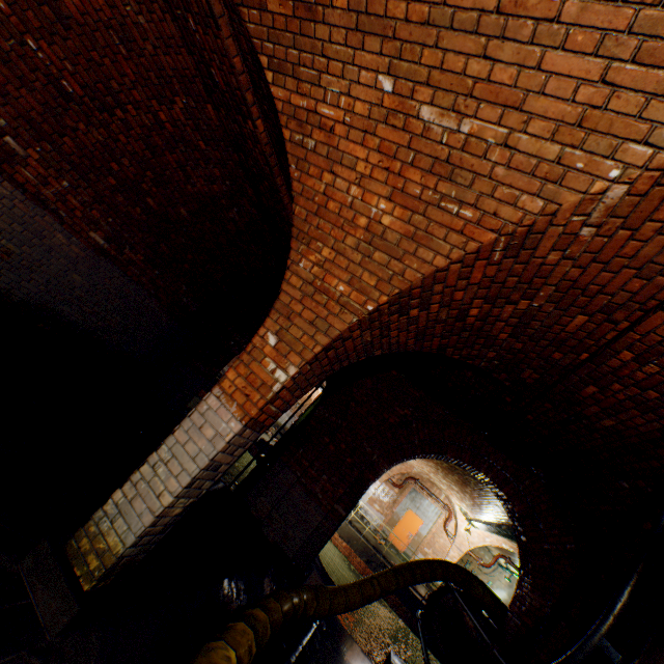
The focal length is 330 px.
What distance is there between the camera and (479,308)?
119 inches

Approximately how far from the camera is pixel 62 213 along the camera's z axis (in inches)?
205

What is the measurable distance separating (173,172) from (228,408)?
4.63 m

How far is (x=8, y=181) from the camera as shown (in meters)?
4.57

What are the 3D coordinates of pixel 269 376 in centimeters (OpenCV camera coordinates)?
(-55, 38, 288)

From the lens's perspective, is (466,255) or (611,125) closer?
(611,125)

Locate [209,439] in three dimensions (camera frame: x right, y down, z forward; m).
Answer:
(-1.02, 0.89, 2.75)

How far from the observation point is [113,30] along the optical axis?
3893 millimetres

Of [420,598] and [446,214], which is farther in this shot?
[420,598]

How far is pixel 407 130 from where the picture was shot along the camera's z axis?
2348mm

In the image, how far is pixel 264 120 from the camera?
3.94 meters

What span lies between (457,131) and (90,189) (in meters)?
5.67

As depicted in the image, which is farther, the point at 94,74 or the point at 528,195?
the point at 94,74

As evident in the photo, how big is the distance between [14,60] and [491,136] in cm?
549

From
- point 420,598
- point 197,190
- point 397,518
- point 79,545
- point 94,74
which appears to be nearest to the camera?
point 79,545

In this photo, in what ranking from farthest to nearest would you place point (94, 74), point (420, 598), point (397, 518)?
point (397, 518) > point (420, 598) > point (94, 74)

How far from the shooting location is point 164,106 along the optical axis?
4.62 metres

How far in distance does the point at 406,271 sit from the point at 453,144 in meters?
0.89

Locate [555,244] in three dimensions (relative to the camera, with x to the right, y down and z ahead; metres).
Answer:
(1.49, -0.58, 2.21)

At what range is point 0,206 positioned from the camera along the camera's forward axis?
4656 mm

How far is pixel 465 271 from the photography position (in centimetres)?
254

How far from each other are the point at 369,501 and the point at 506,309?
19.9 m

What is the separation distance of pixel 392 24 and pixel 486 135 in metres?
0.93
